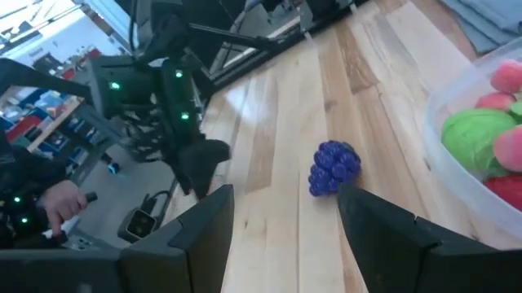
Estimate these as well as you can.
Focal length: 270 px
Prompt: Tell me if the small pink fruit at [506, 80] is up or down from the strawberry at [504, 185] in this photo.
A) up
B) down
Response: A

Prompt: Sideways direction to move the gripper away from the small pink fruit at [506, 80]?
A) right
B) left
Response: B

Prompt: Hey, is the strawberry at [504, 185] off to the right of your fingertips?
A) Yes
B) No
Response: A

